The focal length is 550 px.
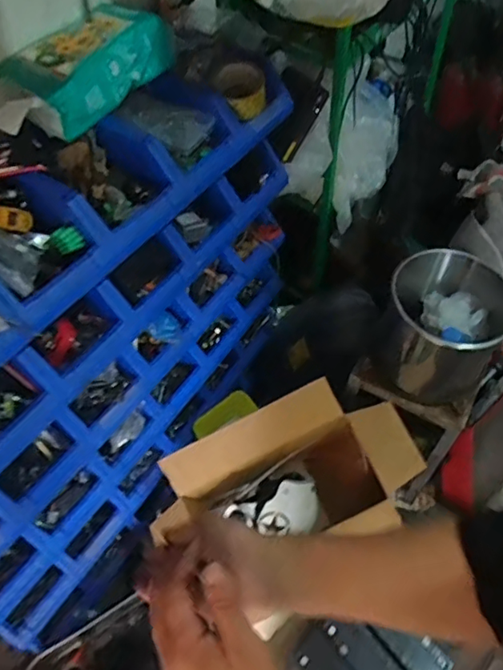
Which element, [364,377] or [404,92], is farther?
[404,92]

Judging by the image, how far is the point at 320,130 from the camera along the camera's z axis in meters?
1.164

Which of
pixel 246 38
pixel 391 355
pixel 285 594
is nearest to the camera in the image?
pixel 285 594

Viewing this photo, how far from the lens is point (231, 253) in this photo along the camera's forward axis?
1.182 meters

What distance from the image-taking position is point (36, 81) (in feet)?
2.501

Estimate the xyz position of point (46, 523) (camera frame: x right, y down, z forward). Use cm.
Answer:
(-38.1, 34.9, 106.7)

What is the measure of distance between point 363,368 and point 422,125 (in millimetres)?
775

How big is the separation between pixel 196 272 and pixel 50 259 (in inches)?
11.67

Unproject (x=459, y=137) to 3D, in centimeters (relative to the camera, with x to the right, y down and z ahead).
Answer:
(55.6, -52.9, 143.6)

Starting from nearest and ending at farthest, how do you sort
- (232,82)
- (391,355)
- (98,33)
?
(98,33), (232,82), (391,355)

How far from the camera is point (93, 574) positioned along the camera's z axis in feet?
4.456

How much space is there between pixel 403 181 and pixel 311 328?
0.425 metres

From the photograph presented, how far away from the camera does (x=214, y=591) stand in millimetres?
401

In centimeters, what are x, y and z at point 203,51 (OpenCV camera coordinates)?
(-8.7, -51.7, 99.2)

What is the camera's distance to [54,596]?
45.81 inches

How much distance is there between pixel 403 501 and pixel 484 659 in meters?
0.384

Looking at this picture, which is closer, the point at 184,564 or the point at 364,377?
the point at 184,564

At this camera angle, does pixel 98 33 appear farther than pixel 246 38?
No

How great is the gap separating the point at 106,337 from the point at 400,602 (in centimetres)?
59.8

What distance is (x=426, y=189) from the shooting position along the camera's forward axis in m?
1.289

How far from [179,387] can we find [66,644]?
22.63 inches

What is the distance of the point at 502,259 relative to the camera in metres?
1.232

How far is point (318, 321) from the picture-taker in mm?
1388
